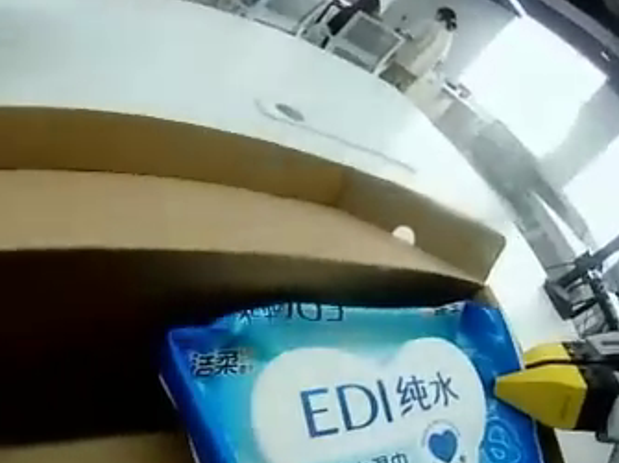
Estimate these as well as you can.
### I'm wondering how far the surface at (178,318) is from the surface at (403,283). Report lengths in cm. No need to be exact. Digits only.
11

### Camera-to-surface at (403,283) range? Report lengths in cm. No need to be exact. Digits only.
18

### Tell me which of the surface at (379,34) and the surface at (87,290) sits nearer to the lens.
surface at (87,290)

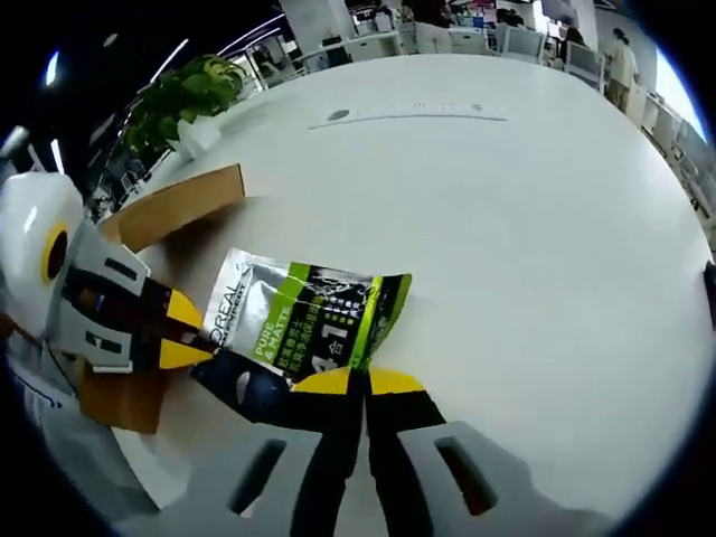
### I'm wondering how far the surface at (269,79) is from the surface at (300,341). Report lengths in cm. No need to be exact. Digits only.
581

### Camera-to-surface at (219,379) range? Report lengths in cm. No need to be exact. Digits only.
14

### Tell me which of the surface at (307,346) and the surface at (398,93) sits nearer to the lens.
surface at (307,346)

